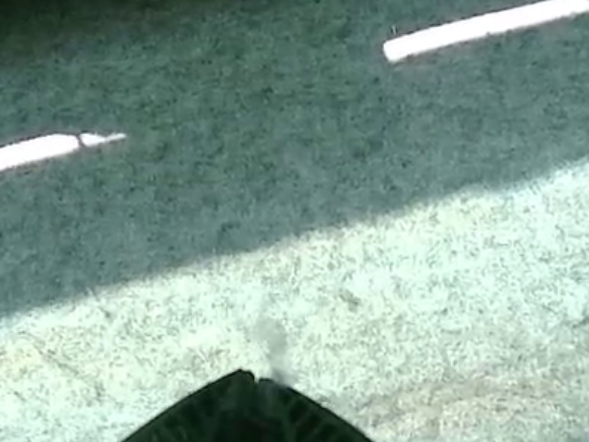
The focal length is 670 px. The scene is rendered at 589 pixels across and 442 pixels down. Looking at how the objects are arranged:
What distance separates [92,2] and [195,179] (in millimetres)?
116

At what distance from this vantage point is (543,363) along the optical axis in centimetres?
20.8

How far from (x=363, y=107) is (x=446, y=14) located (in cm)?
6.0

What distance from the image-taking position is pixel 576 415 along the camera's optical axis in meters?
0.199

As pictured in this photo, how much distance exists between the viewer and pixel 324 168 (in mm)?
255

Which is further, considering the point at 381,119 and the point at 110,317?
the point at 381,119

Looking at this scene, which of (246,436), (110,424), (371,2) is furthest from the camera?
(371,2)

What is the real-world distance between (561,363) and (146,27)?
0.724 ft

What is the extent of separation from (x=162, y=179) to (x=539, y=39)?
16.1 cm

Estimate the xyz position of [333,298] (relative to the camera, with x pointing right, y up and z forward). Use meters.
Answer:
(0.013, -0.026, 0.227)

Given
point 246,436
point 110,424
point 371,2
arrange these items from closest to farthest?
point 246,436
point 110,424
point 371,2

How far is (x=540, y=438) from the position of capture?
7.73 inches

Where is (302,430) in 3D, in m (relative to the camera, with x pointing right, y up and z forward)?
(0.001, -0.035, 0.109)

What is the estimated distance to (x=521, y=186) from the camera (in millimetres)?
242

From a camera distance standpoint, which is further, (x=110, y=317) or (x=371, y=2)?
(x=371, y=2)

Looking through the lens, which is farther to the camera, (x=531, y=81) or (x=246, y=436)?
(x=531, y=81)

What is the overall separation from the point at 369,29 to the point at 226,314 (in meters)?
0.140

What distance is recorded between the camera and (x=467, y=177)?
0.808 ft

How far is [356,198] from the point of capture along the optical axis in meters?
0.247

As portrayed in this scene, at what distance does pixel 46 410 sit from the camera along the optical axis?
21.7 centimetres

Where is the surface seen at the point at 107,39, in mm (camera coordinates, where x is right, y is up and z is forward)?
(-82, 80, 304)

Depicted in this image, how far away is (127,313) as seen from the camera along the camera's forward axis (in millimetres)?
232

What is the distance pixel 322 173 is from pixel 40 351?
118 millimetres
